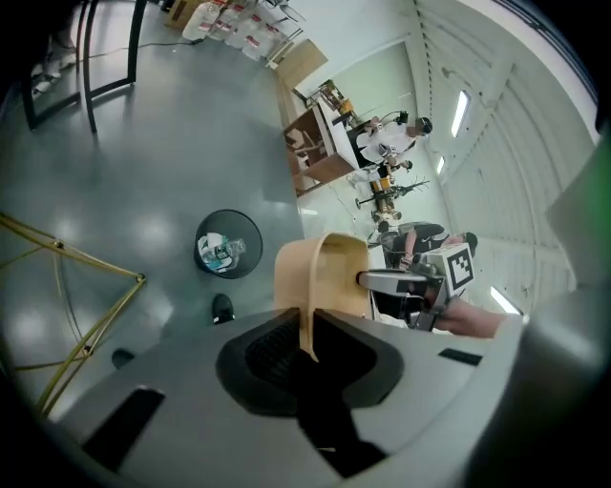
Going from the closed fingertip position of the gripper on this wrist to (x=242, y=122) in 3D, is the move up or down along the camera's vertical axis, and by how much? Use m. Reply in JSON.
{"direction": "up", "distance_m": 0.951}

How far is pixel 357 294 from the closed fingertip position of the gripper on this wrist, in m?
0.136

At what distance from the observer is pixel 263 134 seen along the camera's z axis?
39.15 inches

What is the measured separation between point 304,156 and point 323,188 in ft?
1.871

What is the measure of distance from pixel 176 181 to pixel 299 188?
117.3 cm

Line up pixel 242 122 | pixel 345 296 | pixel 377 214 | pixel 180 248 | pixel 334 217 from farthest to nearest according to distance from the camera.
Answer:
pixel 377 214, pixel 334 217, pixel 242 122, pixel 180 248, pixel 345 296

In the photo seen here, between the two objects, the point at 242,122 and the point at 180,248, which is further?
the point at 242,122

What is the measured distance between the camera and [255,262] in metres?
0.508

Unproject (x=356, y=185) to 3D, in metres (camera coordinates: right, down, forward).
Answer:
(1.417, -1.565, 3.681)

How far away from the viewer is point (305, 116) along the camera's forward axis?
3.460ft

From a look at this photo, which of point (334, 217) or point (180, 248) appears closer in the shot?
point (180, 248)

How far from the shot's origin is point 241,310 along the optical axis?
64.5 centimetres

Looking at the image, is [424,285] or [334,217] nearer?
[424,285]

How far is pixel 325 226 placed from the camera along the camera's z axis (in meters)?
1.984

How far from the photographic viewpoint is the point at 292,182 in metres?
1.148

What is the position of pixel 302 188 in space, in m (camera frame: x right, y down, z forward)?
(-0.030, -0.600, 1.540)

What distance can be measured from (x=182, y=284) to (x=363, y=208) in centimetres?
402.5

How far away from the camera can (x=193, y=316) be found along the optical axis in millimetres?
477

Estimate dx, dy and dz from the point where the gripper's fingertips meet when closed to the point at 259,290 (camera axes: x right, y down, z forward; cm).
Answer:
(-25.9, 21.2, 64.1)

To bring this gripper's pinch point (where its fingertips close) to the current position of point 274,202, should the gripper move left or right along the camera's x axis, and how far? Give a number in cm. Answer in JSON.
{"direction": "left", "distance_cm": 21.7}

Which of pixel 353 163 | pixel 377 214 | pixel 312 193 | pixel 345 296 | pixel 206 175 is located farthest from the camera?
pixel 377 214

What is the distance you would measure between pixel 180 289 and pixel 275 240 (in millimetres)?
582

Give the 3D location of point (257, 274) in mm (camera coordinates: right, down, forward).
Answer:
(-262, 176, 763)

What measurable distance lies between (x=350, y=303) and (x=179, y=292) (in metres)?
0.644

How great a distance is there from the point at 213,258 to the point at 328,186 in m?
2.182

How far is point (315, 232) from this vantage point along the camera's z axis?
1780 mm

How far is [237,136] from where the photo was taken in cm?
79.9
